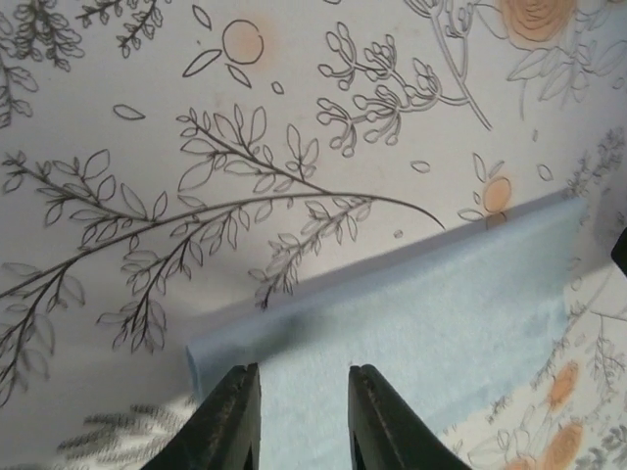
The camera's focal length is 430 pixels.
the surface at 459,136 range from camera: 12.4 cm
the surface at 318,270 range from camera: 11.0 cm
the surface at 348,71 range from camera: 10.1 cm
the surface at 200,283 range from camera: 9.5 cm
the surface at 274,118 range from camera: 9.5 cm
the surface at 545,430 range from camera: 19.2 cm
